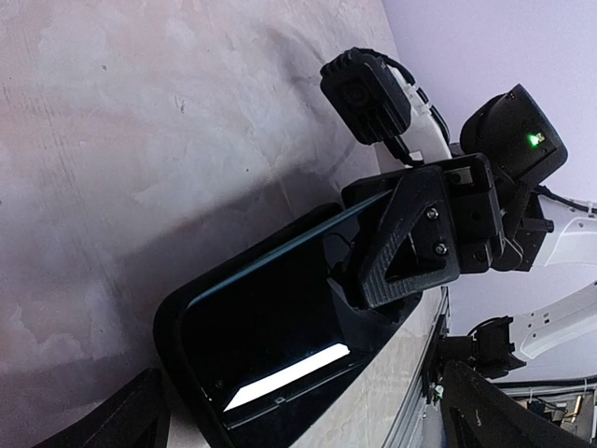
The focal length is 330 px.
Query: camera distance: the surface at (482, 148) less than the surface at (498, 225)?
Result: no
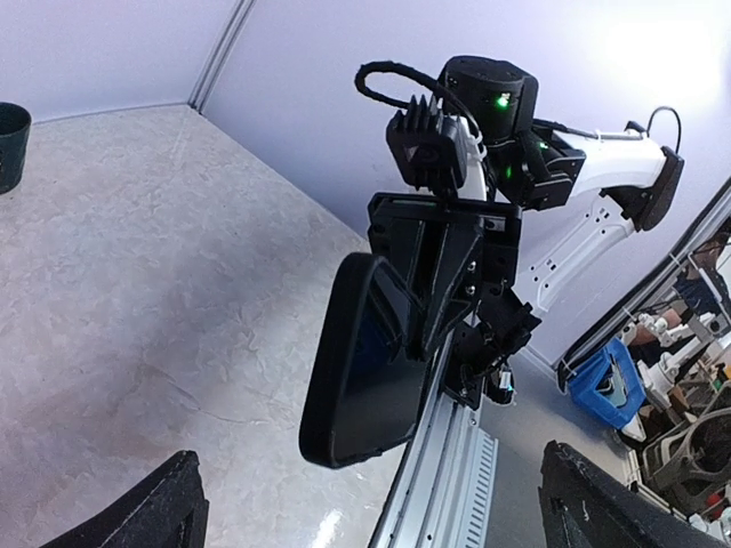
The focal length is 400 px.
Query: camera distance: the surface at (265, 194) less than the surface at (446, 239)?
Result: no
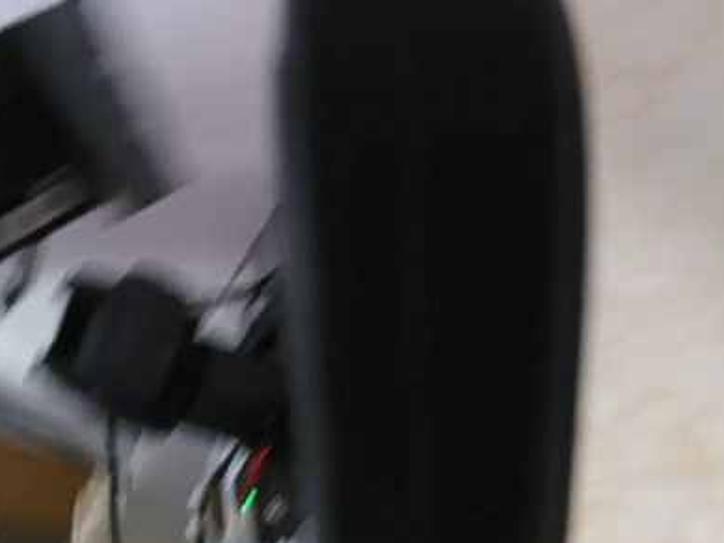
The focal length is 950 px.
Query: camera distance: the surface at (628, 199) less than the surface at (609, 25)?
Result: yes
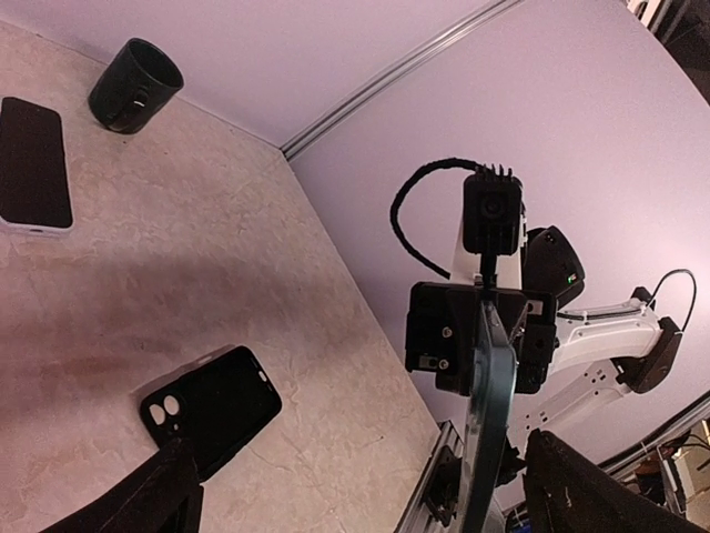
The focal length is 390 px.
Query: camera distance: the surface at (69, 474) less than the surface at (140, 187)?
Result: yes
